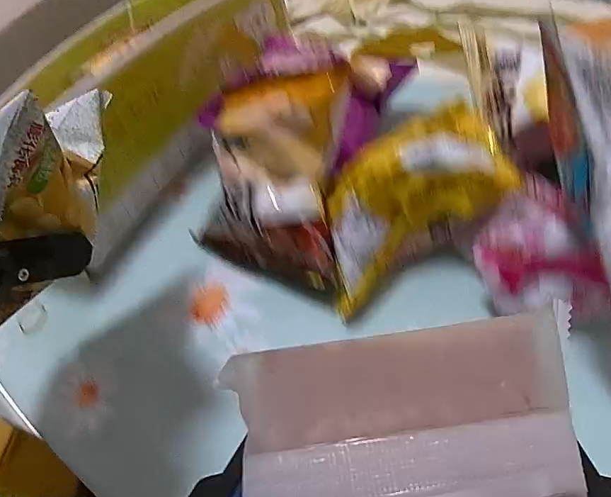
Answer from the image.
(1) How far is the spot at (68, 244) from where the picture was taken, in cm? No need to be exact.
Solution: About 16 cm.
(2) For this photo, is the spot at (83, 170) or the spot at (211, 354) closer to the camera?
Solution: The spot at (83, 170).
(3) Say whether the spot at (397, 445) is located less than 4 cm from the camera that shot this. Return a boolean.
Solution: False
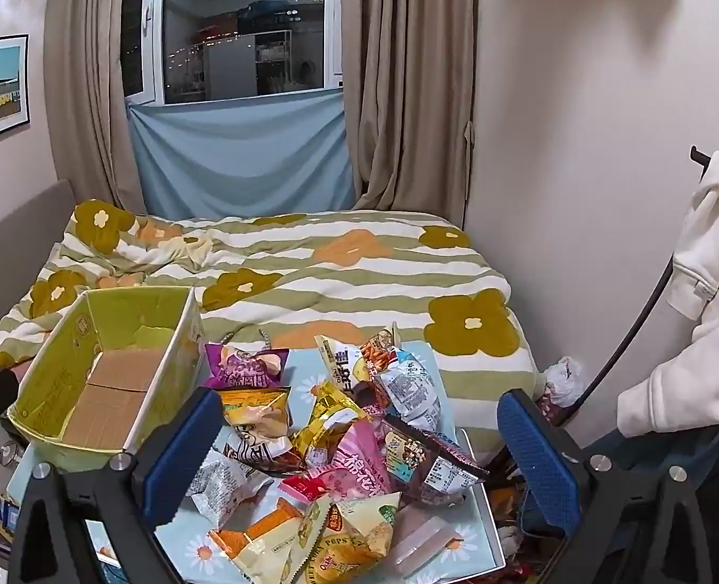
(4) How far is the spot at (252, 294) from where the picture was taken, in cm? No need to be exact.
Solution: About 96 cm.
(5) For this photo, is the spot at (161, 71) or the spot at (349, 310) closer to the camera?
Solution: The spot at (349, 310).
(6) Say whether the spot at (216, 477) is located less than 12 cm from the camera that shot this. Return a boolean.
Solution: False
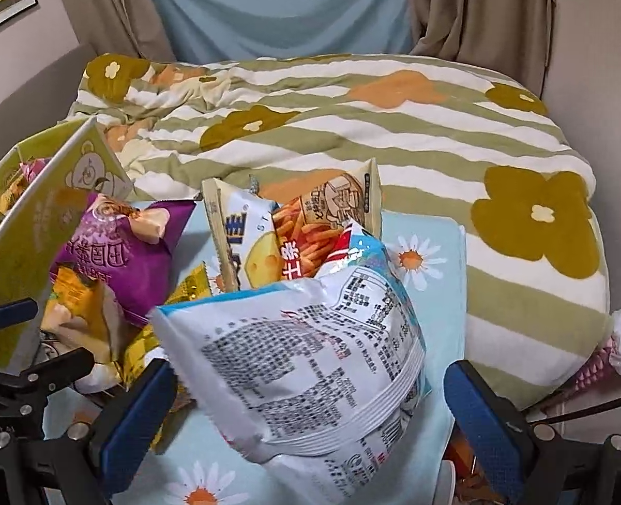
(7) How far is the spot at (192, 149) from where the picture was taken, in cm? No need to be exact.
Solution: About 75 cm.
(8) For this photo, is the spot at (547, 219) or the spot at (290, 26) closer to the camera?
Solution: The spot at (547, 219).
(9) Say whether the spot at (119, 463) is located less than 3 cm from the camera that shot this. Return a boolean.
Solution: False
